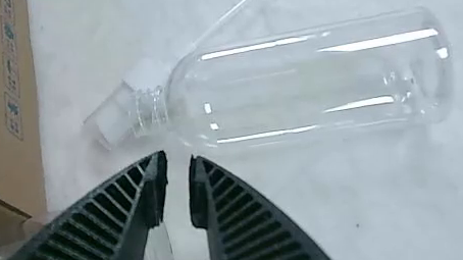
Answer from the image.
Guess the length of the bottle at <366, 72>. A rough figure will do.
6 in or so.
